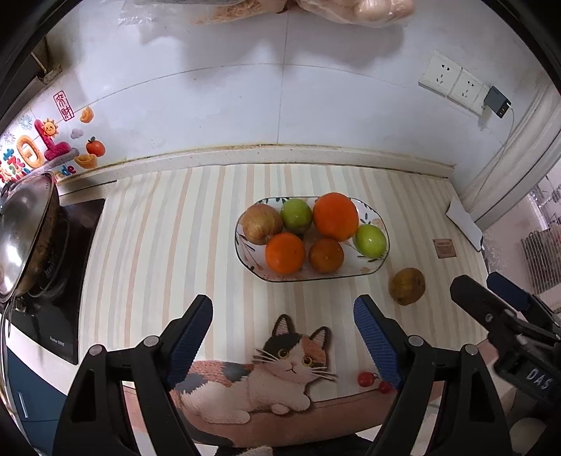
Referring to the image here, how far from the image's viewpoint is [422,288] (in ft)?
0.984

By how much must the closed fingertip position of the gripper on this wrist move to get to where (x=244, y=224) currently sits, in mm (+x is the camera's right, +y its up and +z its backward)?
(-56, 56, -197)

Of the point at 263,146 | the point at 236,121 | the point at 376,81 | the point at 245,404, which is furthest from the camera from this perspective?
the point at 263,146

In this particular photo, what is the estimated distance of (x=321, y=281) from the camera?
35.1 cm

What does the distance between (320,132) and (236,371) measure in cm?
47.2

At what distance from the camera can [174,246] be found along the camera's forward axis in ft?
1.183

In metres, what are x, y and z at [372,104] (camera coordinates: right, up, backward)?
(0.179, 0.266, -0.338)

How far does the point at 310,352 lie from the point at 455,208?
0.520m

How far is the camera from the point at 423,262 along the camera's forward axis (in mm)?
379

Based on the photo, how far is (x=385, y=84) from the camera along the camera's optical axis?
0.955ft

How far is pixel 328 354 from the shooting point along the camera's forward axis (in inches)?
11.68

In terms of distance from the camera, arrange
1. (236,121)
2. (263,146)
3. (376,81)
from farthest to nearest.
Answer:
(263,146)
(236,121)
(376,81)

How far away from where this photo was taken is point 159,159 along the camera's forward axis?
0.411 metres

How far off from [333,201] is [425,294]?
0.875 ft

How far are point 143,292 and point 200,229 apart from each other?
160 mm

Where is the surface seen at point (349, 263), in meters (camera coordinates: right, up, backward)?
(0.116, -0.044, -0.358)

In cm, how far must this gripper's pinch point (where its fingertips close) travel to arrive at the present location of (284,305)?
21.2

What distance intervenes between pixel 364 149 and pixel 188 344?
20.20 inches

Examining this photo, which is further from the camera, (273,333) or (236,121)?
(236,121)

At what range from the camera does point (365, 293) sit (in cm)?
34.6

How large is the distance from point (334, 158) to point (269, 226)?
10.24 inches

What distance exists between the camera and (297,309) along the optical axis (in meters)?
0.329

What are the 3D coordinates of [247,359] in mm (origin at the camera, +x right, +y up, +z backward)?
(-52, -184, -287)

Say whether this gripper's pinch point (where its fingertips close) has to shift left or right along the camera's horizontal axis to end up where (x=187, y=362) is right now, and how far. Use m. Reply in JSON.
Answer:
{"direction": "left", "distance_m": 0.041}

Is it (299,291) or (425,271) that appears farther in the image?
(425,271)

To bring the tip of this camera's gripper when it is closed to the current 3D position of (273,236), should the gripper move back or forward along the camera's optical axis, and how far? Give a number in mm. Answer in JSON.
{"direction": "forward", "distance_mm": 192}

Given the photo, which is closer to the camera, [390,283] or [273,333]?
[273,333]
